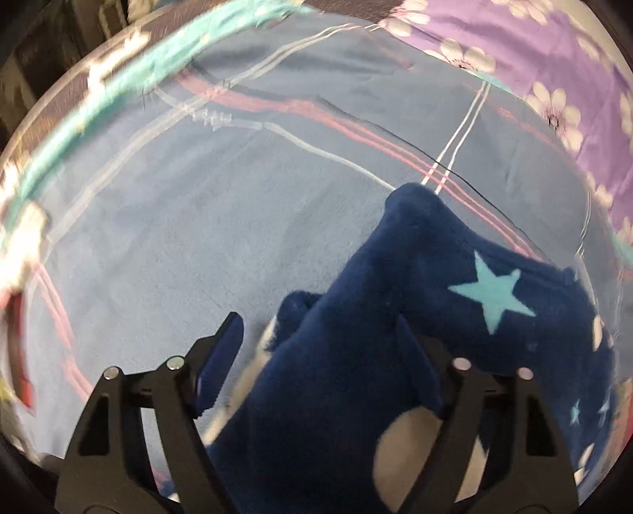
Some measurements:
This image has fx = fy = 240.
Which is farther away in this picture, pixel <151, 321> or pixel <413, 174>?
pixel <413, 174>
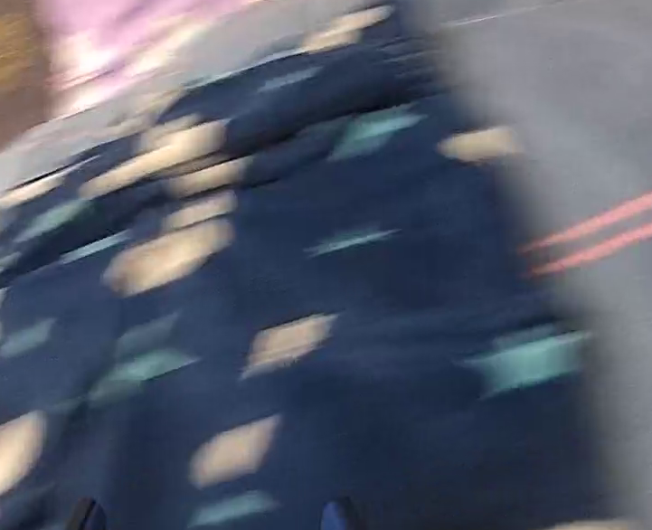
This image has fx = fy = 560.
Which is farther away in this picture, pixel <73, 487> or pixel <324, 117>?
pixel <324, 117>
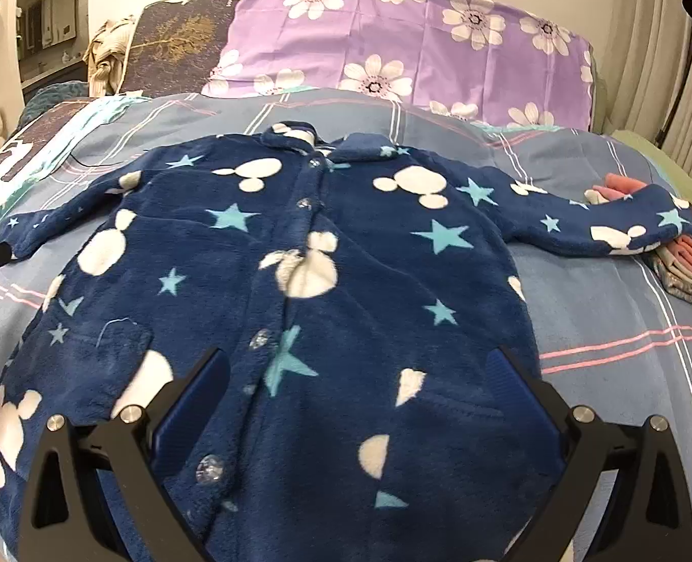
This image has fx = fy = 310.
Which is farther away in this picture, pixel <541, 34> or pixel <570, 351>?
pixel <541, 34>
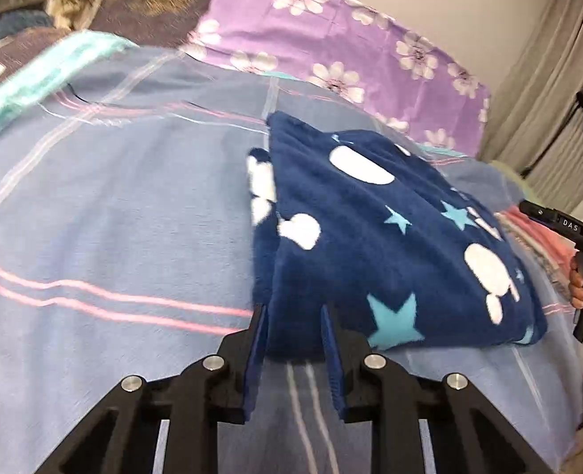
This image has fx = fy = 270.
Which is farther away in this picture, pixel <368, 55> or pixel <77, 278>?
pixel <368, 55>
